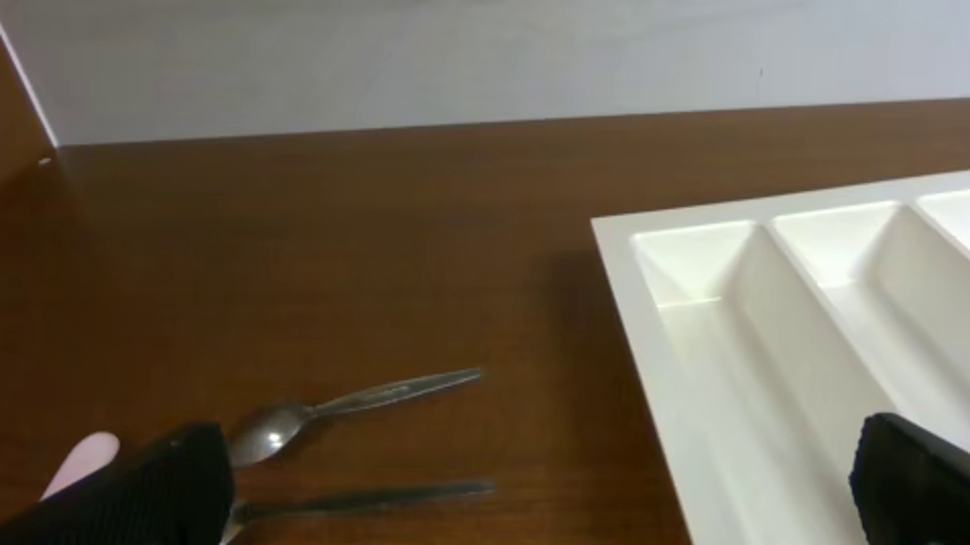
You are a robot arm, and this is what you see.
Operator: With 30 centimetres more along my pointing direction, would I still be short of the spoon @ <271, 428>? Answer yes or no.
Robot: no
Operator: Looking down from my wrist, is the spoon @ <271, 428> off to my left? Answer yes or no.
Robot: yes
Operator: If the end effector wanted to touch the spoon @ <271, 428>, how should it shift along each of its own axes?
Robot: left by 13.1 centimetres, down by 15.5 centimetres, forward by 16.7 centimetres
